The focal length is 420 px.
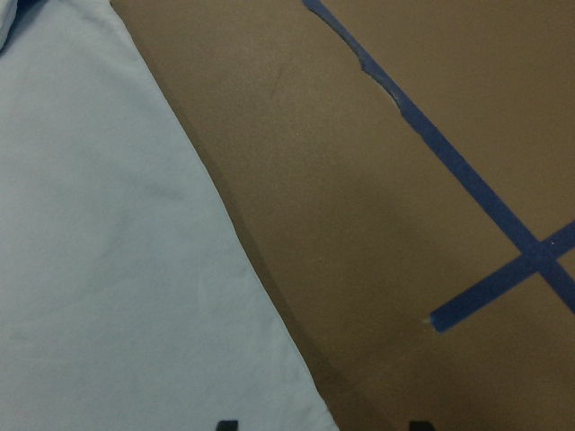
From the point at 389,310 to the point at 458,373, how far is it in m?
0.040

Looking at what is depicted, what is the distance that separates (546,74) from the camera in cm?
22.8

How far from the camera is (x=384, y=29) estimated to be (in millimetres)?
260

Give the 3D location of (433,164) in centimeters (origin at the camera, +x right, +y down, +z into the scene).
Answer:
(7.8, -2.6, 22.2)

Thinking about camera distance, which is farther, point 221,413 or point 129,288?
point 129,288

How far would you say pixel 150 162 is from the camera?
0.850 ft

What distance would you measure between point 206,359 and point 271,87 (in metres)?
0.165

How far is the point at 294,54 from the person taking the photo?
0.878ft

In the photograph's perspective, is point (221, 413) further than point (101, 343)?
No

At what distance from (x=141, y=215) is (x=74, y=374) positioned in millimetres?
93

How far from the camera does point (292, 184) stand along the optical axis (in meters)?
0.235

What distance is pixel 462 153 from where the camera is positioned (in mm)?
221

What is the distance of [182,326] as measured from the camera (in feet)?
0.716

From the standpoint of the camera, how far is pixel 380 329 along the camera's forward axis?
0.199 metres

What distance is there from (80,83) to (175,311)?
0.186 meters

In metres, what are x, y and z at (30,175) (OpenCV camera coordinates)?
(-0.172, -0.026, 0.276)

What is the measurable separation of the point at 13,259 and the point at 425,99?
0.868 ft

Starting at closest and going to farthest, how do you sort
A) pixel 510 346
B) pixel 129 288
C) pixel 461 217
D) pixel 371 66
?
pixel 510 346 → pixel 461 217 → pixel 129 288 → pixel 371 66

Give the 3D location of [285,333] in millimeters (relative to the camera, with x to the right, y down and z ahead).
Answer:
(-2, 59, 206)

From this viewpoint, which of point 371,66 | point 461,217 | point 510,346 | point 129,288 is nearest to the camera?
point 510,346

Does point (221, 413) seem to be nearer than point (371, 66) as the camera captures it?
Yes

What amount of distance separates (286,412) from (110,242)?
139mm

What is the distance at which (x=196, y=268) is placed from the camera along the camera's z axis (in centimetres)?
22.8
